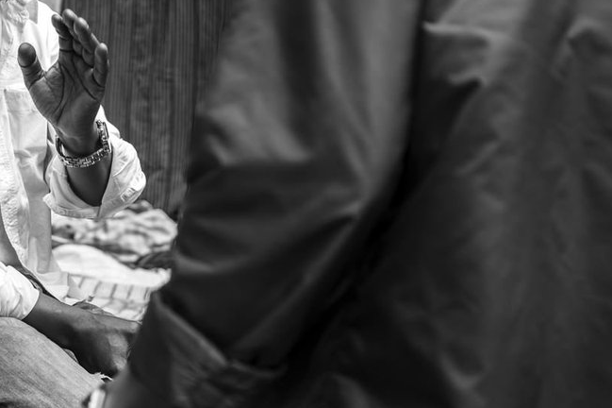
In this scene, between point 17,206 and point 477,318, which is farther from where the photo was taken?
point 17,206

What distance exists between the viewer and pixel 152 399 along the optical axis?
1223 millimetres

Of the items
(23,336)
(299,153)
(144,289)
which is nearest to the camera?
(299,153)

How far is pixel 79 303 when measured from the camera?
270cm

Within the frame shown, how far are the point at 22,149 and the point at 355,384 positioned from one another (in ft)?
5.75

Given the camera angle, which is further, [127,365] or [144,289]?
[144,289]

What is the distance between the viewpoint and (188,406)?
1.15 metres

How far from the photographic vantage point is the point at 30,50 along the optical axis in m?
2.33

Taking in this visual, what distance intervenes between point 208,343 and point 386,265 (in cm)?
18

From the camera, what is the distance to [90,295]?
3.69m

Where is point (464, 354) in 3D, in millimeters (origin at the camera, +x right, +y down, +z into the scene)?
(141, 135, 1088)

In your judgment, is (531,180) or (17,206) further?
(17,206)

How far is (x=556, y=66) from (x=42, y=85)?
1.52 metres

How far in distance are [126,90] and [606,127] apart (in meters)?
3.46

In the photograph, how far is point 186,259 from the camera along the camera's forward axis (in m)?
1.12

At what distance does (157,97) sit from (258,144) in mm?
3430

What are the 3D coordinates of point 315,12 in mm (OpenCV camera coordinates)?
(9, -176, 1092)

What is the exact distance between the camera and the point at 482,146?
108cm

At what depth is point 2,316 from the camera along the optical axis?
7.86 ft

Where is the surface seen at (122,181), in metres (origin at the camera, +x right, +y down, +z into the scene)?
(-0.42, -0.05, 2.70)

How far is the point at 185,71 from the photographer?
4.45 meters

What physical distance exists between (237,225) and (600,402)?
404mm

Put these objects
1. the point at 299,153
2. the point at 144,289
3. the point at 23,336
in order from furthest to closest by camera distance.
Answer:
the point at 144,289
the point at 23,336
the point at 299,153
